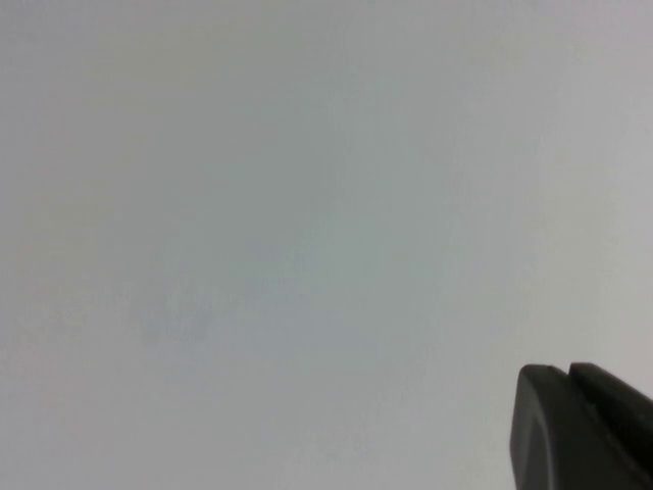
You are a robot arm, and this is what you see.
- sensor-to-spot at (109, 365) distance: 0.42 meters.
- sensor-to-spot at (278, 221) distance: 0.42 meters.
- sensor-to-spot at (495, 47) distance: 0.42 meters.
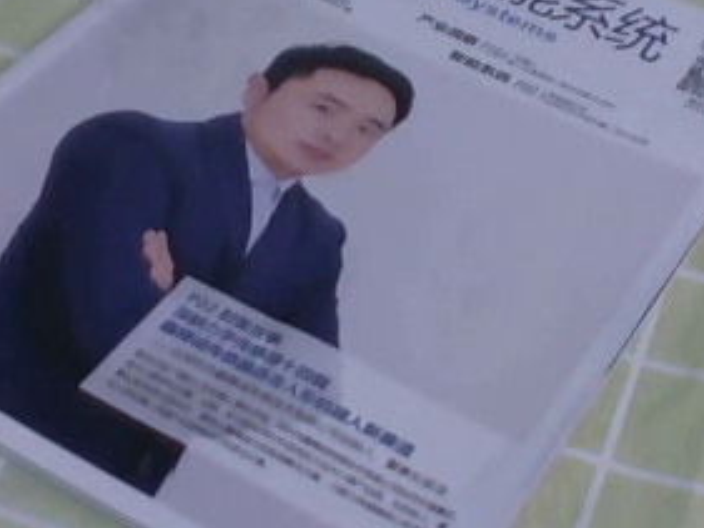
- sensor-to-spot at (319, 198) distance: 0.46 meters.
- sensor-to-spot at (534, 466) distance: 0.40 meters.
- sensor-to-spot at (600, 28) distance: 0.53 meters.
